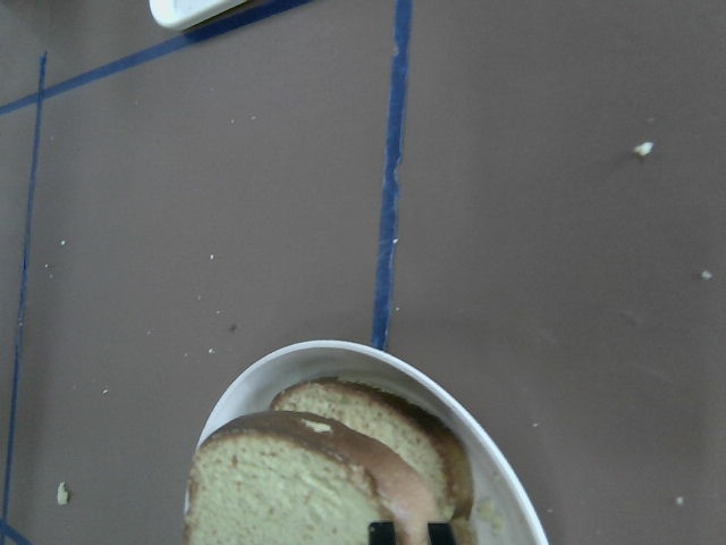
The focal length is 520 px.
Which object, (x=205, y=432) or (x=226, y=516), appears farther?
(x=205, y=432)

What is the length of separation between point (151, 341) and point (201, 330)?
2.20 inches

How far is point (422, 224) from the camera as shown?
0.241 meters

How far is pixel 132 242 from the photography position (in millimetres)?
386

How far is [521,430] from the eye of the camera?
0.686ft

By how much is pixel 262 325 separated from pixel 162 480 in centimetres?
14.0

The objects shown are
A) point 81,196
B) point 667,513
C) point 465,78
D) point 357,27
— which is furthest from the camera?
point 81,196

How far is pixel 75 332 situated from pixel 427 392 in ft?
1.109

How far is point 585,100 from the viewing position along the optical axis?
0.202 meters

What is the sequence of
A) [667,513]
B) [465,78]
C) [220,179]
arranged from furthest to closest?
1. [220,179]
2. [465,78]
3. [667,513]

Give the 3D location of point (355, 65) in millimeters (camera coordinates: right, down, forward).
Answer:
(-5, -106, 270)

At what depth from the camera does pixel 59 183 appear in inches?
18.18

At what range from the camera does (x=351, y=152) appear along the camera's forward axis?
0.269 m

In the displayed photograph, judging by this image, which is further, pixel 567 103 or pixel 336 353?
pixel 336 353

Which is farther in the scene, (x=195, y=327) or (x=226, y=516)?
(x=195, y=327)

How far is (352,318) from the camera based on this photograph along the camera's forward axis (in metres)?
0.262

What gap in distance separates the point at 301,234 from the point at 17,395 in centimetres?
37.9

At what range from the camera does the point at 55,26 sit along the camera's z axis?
486 millimetres

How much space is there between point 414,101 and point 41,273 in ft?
1.300

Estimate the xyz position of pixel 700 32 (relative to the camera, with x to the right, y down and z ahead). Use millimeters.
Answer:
(116, -82, 180)

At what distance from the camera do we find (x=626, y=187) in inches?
7.55

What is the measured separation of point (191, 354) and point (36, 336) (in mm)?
227

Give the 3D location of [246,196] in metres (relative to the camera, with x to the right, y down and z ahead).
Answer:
(-0.071, -0.044, 0.314)
